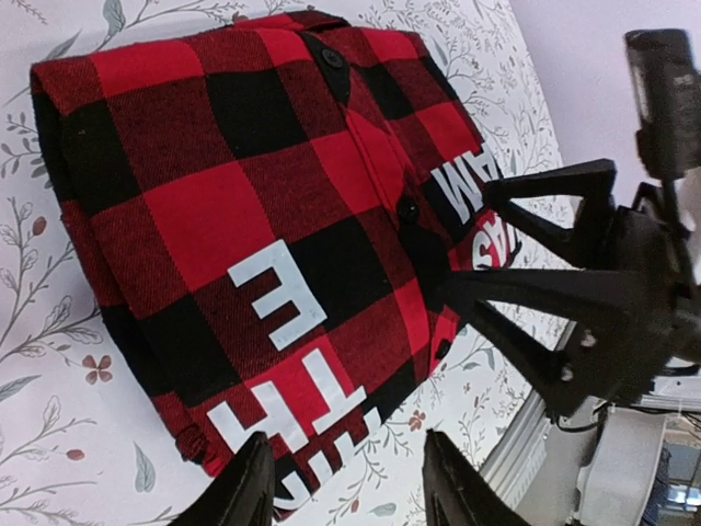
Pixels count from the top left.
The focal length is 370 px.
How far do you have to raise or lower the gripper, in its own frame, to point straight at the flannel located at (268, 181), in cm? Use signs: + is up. 5.3
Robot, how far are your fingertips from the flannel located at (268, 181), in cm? 9.9
